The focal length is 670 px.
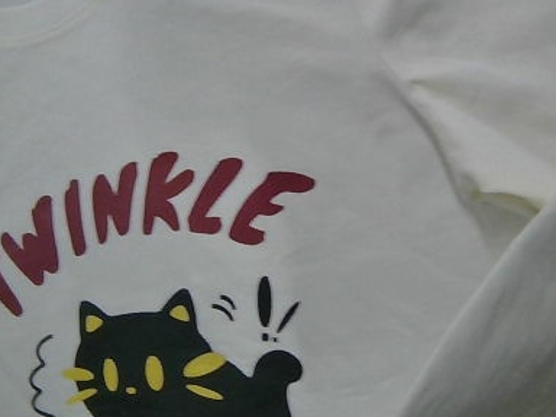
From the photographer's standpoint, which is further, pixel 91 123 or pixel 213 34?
pixel 91 123

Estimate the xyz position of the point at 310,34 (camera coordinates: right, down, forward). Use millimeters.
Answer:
(18, -95, 360)

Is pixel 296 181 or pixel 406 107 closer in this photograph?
pixel 406 107

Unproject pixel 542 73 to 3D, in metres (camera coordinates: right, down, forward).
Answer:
(0.130, -0.066, 0.320)

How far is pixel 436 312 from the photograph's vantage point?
34.3 cm

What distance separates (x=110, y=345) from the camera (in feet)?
1.354

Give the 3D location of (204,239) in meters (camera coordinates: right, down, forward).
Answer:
(-0.042, 0.018, 0.388)

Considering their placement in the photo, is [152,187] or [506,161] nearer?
[506,161]

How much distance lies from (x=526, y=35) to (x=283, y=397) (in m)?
0.229

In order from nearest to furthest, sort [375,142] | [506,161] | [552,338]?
1. [552,338]
2. [506,161]
3. [375,142]

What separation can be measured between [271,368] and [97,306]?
117 mm

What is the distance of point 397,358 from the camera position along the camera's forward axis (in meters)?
0.349

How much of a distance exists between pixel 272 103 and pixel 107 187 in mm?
117

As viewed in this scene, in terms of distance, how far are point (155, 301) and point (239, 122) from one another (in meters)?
0.117

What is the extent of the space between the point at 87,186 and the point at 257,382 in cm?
15.7

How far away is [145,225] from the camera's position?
1.318 ft

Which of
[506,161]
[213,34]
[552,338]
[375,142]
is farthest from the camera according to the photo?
[213,34]

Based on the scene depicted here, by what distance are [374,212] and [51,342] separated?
0.221 m

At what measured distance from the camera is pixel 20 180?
433 mm

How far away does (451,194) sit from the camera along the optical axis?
13.34 inches

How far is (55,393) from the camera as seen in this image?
16.89 inches

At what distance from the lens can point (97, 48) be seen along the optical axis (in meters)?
0.408

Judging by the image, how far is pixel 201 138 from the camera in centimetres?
38.6
